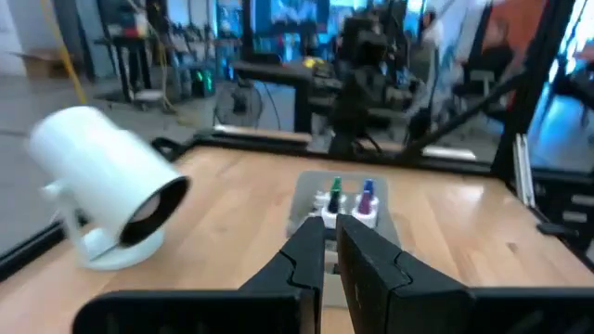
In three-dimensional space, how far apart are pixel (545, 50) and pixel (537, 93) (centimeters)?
The distance is about 8.2 centimeters.
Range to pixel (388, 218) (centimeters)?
Somewhere near 40.7 centimeters.
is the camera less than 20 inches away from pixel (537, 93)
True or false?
False.
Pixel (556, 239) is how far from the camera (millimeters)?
Its depth is about 484 millimeters.
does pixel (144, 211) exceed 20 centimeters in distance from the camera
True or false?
True.
